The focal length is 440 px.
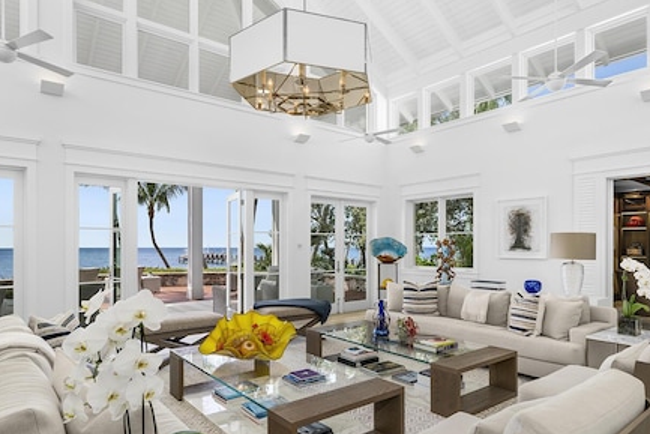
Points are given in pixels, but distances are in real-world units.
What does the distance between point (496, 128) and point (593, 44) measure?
5.44ft

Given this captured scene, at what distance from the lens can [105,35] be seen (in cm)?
603

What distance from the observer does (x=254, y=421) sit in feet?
10.4

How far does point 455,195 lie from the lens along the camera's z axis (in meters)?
7.70

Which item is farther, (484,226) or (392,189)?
(392,189)

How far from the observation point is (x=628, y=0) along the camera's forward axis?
574cm

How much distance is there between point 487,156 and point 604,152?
1723mm

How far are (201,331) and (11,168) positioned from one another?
2868 mm

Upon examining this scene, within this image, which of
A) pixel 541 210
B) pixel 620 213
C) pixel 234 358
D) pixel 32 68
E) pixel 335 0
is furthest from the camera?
pixel 620 213

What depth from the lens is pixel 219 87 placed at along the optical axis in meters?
6.91

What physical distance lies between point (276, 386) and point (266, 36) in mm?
2406

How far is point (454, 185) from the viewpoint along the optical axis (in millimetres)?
7599

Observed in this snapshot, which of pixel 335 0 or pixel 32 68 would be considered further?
pixel 335 0

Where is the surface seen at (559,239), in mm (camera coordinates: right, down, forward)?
(2427, 241, 4503)

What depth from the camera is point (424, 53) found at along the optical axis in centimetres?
806

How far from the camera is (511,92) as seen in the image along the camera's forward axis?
7034 millimetres

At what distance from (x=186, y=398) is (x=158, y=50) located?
494 cm

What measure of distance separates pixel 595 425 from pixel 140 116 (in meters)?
6.00

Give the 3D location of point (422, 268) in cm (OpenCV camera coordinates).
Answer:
(183, 97, 814)

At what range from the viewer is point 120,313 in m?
1.18

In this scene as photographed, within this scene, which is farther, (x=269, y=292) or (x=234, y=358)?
(x=269, y=292)

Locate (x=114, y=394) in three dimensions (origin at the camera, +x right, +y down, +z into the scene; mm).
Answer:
(-559, 473, 1153)

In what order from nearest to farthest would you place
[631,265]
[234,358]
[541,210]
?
[234,358], [631,265], [541,210]
